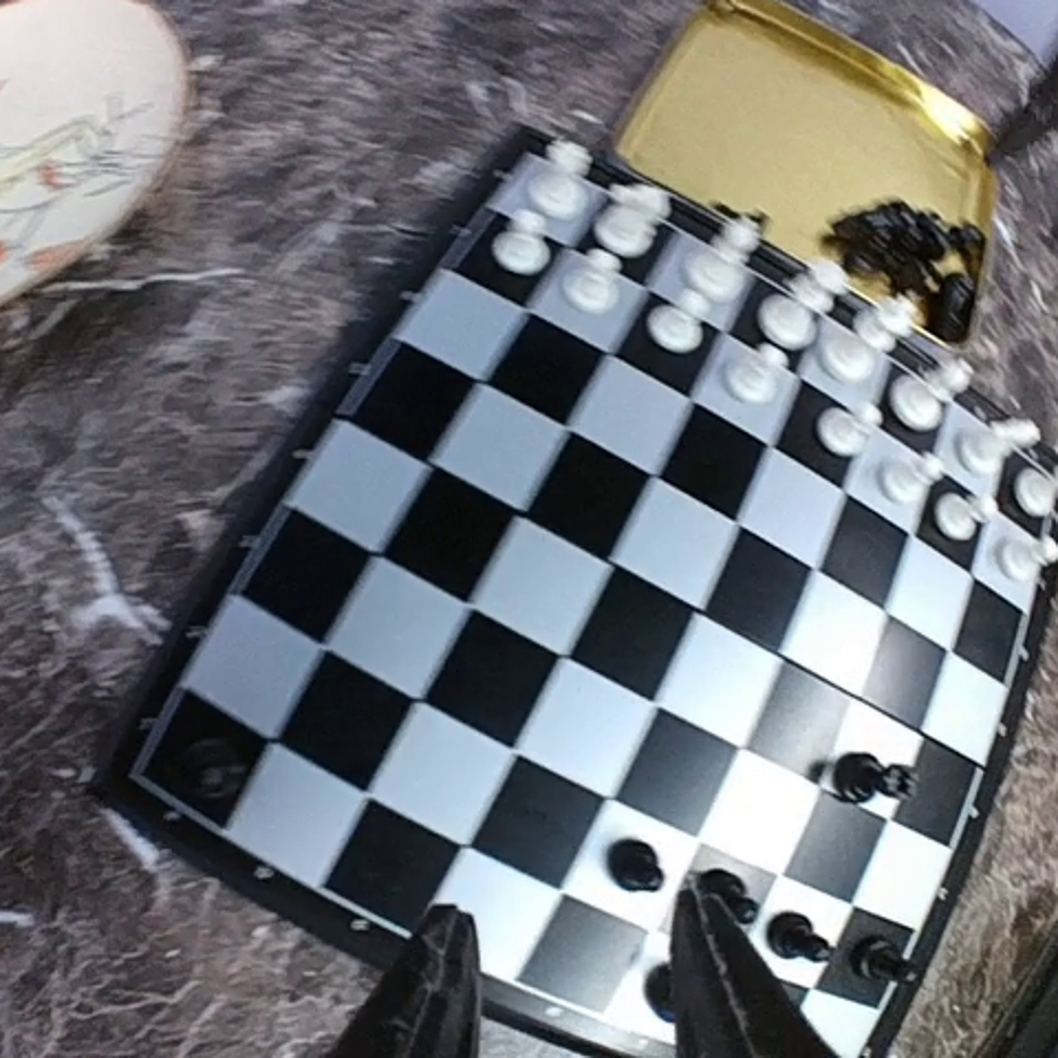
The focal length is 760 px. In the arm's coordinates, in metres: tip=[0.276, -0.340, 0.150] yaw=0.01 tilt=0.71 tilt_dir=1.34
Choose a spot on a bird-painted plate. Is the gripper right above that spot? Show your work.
Bird-painted plate: at (27, 131)
Where the gripper would land: (491, 828)
Error right in the image ≈ -0.210 m
Error up in the image ≈ 0.260 m
Image right, in the arm's axes = (cos(yaw), sin(yaw)) = (cos(0.01), sin(0.01)) = (1.000, 0.010)
Image up, in the arm's axes = (-sin(yaw), cos(yaw)) = (-0.010, 1.000)
Move = error right × image right + error up × image up = -0.210 × (1.000, 0.010) + 0.260 × (-0.010, 1.000) = (-0.213, 0.258) m
Target = tip + move = (0.276, -0.340) + (-0.213, 0.258) = (0.063, -0.082) m
Length of the move = √((-0.213)² + 0.258²) = 0.335 m
Lined up (within 0.02 m)? 0.335 ≥ 0.02, so no
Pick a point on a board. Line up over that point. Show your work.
Board: at (545, 600)
Where the gripper would land: (491, 828)
Error right in the image ≈ 0.016 m
Error up in the image ≈ 0.067 m
Image right, in the arm's axes = (cos(yaw), sin(yaw)) = (cos(0.01), sin(0.01)) = (1.000, 0.010)
Image up, in the arm's axes = (-sin(yaw), cos(yaw)) = (-0.010, 1.000)
Move = error right × image right + error up × image up = 0.016 × (1.000, 0.010) + 0.067 × (-0.010, 1.000) = (0.015, 0.067) m
Target = tip + move = (0.276, -0.340) + (0.015, 0.067) = (0.291, -0.273) m
Length of the move = √(0.015² + 0.067²) = 0.069 m
Lined up to begin with (within 0.02 m)? 0.069 ≥ 0.02, so no
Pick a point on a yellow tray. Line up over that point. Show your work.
Yellow tray: at (770, 115)
Where the gripper would land: (491, 828)
Error right in the image ≈ 0.126 m
Error up in the image ≈ 0.300 m
Image right, in the arm's axes = (cos(yaw), sin(yaw)) = (cos(0.01), sin(0.01)) = (1.000, 0.010)
Image up, in the arm's axes = (-sin(yaw), cos(yaw)) = (-0.010, 1.000)
Move = error right × image right + error up × image up = 0.126 × (1.000, 0.010) + 0.300 × (-0.010, 1.000) = (0.123, 0.301) m
Target = tip + move = (0.276, -0.340) + (0.123, 0.301) = (0.399, -0.039) m
Length of the move = √(0.123² + 0.301²) = 0.325 m
Lined up to begin with (within 0.02 m)? 0.325 ≥ 0.02, so no
